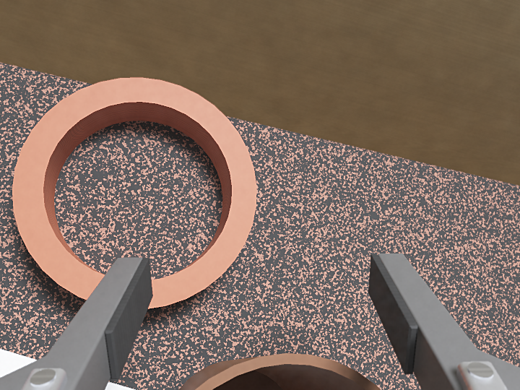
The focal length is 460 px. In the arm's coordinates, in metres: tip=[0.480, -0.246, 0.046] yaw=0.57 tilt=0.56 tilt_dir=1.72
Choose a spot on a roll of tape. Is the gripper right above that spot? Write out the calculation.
Roll of tape: at (104, 113)
Where the gripper would land: (221, 278)
Offset right in the picture ≈ -0.055 m
Offset up in the picture ≈ 0.071 m
Picture right, in the arm's axes = (cos(yaw), sin(yaw)) = (cos(0.57), sin(0.57)) = (0.842, 0.540)
Picture up, in the arm's axes = (-sin(yaw), cos(yaw)) = (-0.540, 0.842)
Move = offset right · picture right + offset up · picture up = -0.055 · (0.842, 0.540) + 0.071 · (-0.540, 0.842) = (-0.085, 0.030) m
Target = tip + move = (0.480, -0.246) + (-0.085, 0.030) = (0.395, -0.216) m
Length of the move = √((-0.085)² + 0.030²) = 0.090 m
Lined up (within 0.02 m)? 0.090 ≥ 0.02, so no
